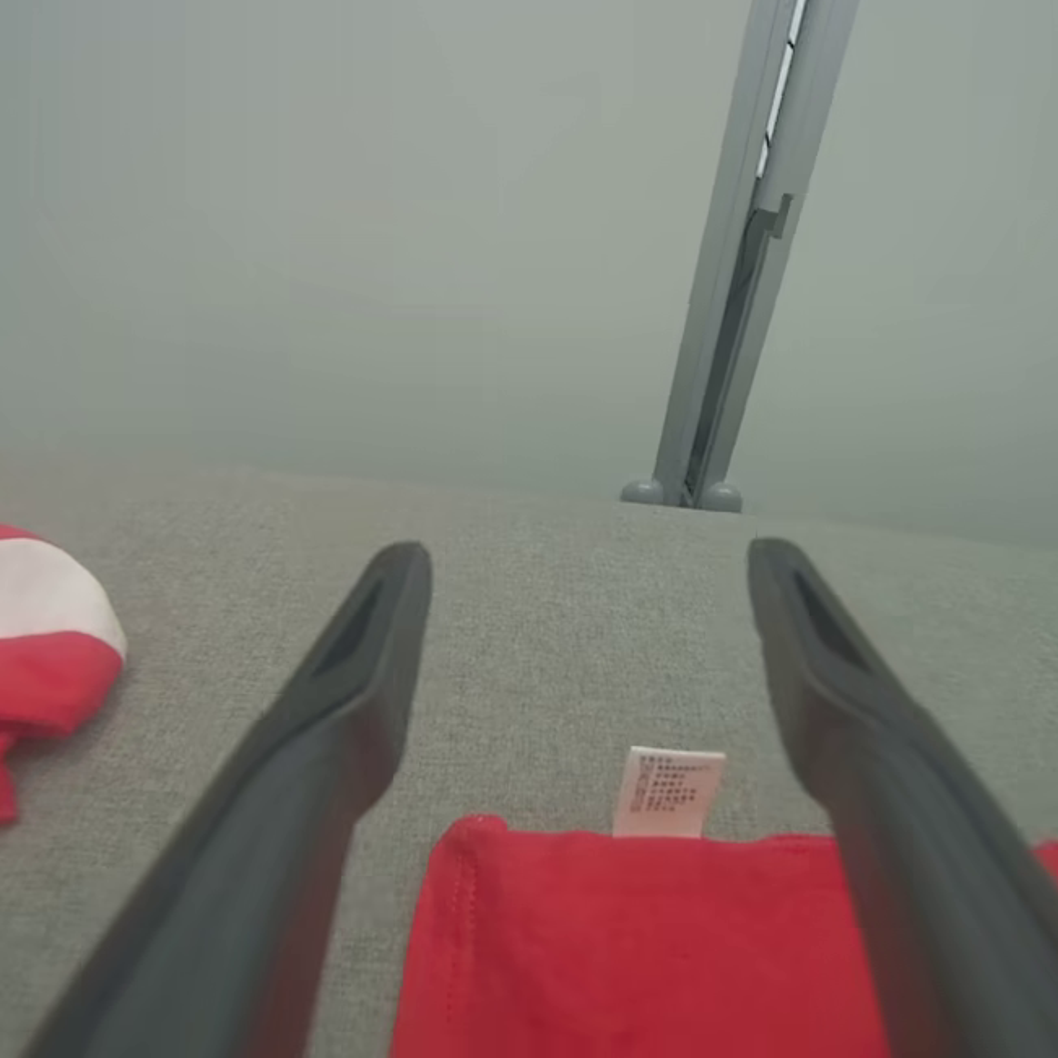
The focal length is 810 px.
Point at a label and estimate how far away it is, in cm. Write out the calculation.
Location: (668, 790)
Edges: (620, 790), (716, 797)
Apparent size = √((716 - 620)² + (797 - 790)²) = 96 px
Actual size ≈ 2.7 cm
Distance from the camera = focal length · actual size / apparent size = 810 · 2.7 / 96 = 22.8 cm
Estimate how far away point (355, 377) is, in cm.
68.3
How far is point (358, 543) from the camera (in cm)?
36.1
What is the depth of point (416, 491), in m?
0.419
